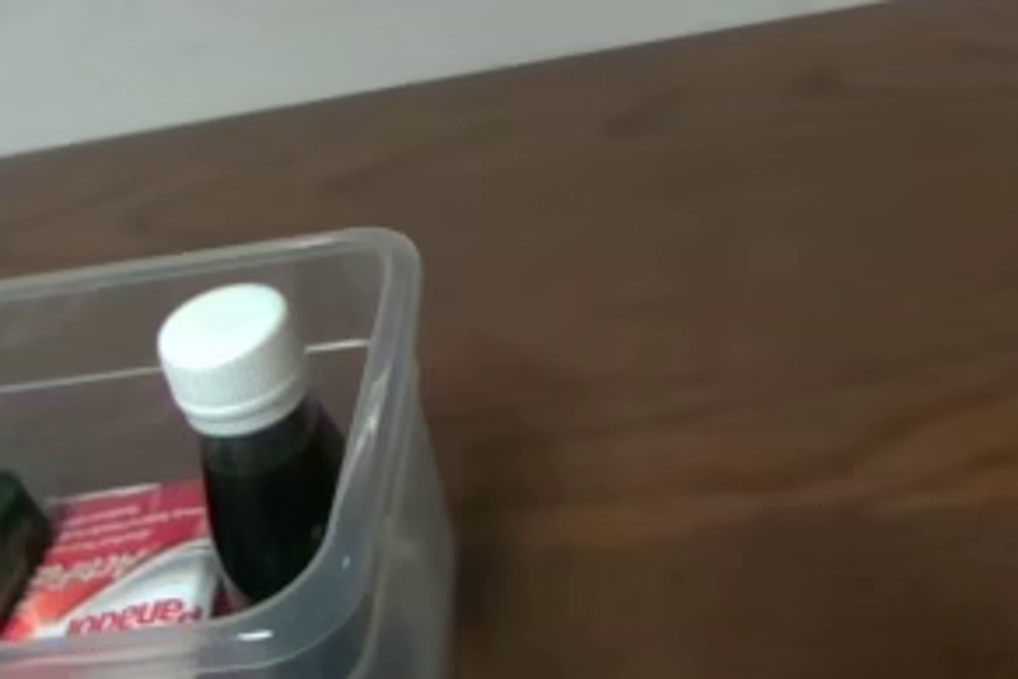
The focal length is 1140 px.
Q: Considering the gripper fingers open to 1 centimetre, is the white cap at (232, 358) too wide to fit between them? (yes/no)
A: Yes
Q: Would the white cap at (232, 358) need to be nudged right or left to be horizontally centred in the image?
A: Right
